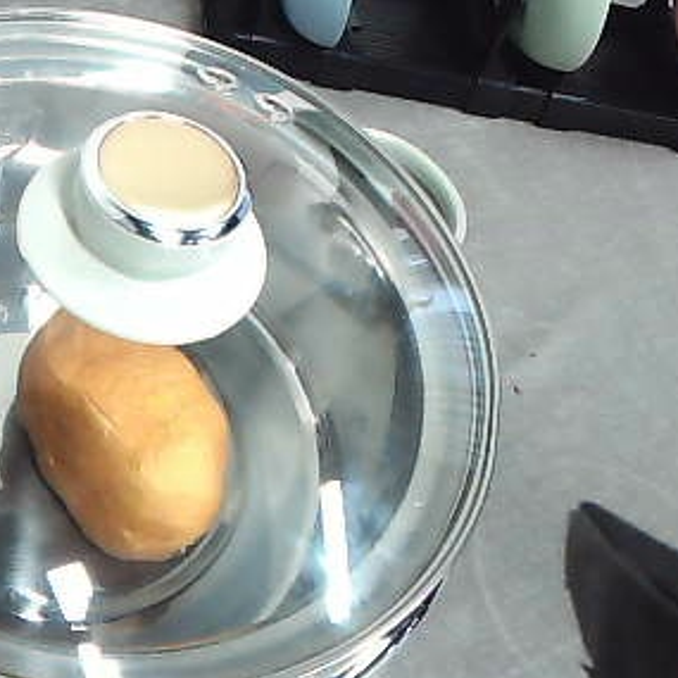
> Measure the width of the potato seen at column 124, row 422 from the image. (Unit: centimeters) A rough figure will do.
Maybe 9 cm.
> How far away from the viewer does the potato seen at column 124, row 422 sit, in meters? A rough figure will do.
Somewhere near 0.35 m.
